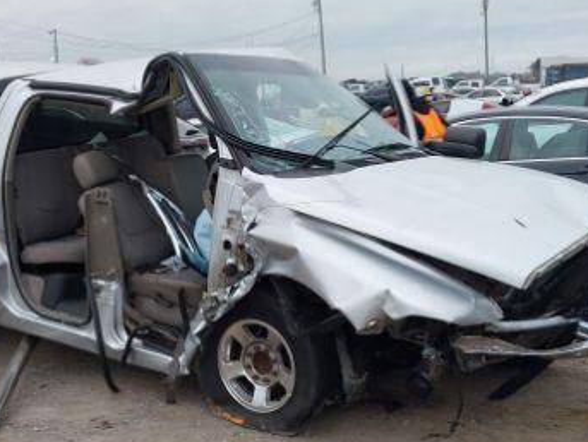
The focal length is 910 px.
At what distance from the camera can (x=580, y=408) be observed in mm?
4947

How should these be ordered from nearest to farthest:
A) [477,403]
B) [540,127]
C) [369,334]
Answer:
[369,334]
[477,403]
[540,127]

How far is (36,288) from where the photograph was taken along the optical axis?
541 centimetres

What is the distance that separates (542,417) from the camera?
4.82 metres

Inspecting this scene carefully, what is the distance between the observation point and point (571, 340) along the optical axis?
14.0ft

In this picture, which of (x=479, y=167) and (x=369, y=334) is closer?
(x=369, y=334)

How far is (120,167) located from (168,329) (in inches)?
45.6

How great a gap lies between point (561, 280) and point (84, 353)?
316 cm

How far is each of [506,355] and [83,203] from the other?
256 centimetres

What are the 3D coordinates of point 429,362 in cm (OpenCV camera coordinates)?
(60, 63, 402)

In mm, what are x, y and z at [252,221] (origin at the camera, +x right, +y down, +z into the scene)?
(-196, 5, 4300)

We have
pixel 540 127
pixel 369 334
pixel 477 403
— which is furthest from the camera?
pixel 540 127

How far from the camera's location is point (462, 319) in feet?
12.3

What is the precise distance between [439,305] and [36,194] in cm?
303

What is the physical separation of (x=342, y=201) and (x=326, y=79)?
1.94m

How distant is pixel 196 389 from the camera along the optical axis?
5.13m

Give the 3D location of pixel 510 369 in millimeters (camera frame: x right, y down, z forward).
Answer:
(1105, 763, 4704)

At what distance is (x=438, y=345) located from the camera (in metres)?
4.03

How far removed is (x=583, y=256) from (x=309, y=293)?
1.30 meters

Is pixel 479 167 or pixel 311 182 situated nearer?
pixel 311 182

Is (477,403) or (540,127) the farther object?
(540,127)

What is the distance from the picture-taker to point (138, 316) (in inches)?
198

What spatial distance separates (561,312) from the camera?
4293mm
